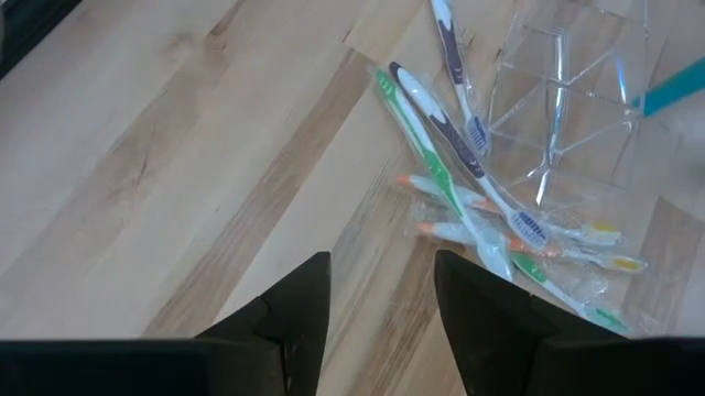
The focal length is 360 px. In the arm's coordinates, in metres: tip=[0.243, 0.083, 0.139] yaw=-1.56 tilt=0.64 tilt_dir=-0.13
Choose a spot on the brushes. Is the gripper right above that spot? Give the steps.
Brushes: pixel (457, 144)
Spot straight below the gripper: (348, 287)
Gap right in the image ≈ 0.084 m
Gap up in the image ≈ 0.107 m
Image right, in the arm's axes = (cos(yaw), sin(yaw)) = (cos(-1.56), sin(-1.56)) = (0.011, -1.000)
Image up, in the arm's axes = (-sin(yaw), cos(yaw)) = (1.000, 0.011)
Move = gap right × image right + gap up × image up = 0.084 × (0.011, -1.000) + 0.107 × (1.000, 0.011) = (0.108, -0.083) m
New position = tip + move = (0.243, 0.083) + (0.108, -0.083) = (0.351, 0.000) m
Length of the move = √(0.108² + (-0.083)²) = 0.136 m
Lined up (within 0.02 m)? 0.136 ≥ 0.02, so no
